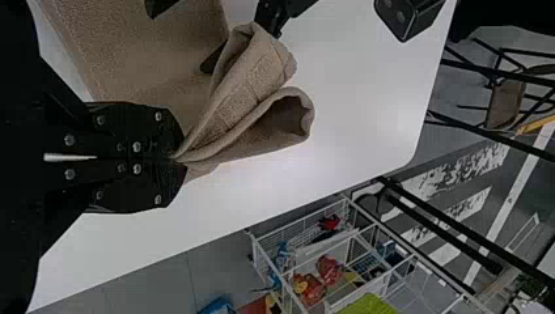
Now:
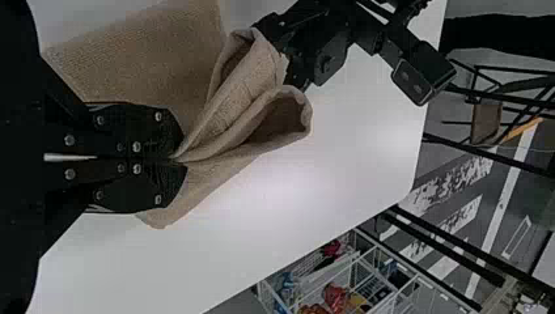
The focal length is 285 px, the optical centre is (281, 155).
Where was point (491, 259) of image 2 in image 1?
[495, 248]
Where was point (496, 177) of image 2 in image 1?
[509, 170]
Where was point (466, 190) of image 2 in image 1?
[475, 180]
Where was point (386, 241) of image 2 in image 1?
[387, 223]
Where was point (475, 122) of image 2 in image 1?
[492, 107]
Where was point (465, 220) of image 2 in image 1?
[470, 211]
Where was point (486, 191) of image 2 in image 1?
[496, 183]
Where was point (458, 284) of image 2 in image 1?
[457, 273]
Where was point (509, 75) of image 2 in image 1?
[537, 61]
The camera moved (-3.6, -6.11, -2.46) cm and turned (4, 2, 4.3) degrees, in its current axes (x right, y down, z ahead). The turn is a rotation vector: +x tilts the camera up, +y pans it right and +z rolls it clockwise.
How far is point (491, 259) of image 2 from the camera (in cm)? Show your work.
Same point in image 1: (495, 248)
Lens distortion: small
With the camera's turn undone = (495, 248) rotated by (-4, -2, -4.3) degrees = (492, 252)
Parallax in y = 252 - 259 = -7 px, too small to triangulate
Depth ~ 163.0 cm
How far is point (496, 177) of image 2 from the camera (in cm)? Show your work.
Same point in image 1: (509, 170)
Lens distortion: small
With the camera's turn undone = (509, 170) rotated by (-4, -2, -4.3) degrees = (495, 173)
Parallax in y = 173 - 177 = -4 px, too small to triangulate
Depth ~ 393.6 cm
